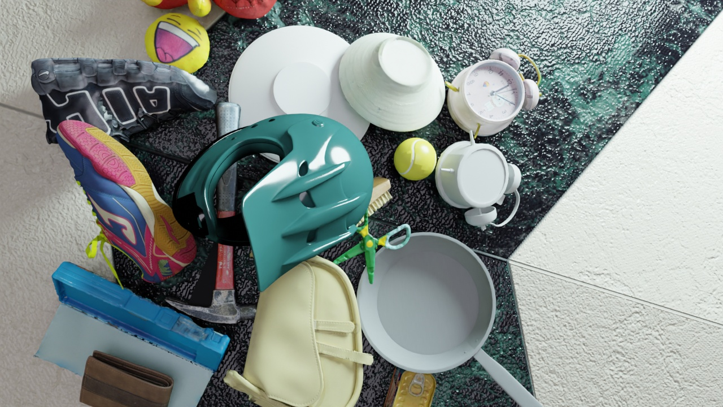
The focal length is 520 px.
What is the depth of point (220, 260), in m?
0.75
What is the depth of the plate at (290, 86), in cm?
80.4
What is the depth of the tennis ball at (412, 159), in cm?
79.8
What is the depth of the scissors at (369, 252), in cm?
76.4
